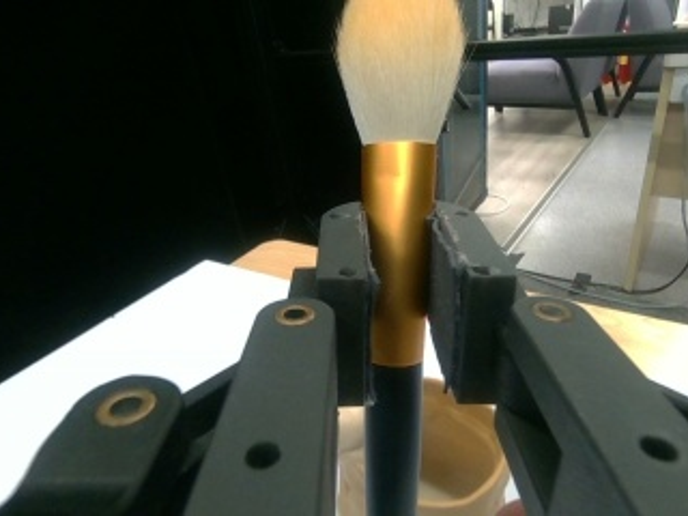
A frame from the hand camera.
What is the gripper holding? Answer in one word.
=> Brush
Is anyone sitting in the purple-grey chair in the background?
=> No, nobody can be seen sitting in it.
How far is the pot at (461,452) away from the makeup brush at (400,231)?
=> 17.7 cm
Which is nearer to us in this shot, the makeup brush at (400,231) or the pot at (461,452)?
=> The makeup brush
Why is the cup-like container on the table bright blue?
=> The container isn't blue; it's a tan or light brown colour.
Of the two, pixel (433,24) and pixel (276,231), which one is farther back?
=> Pixel (276,231)
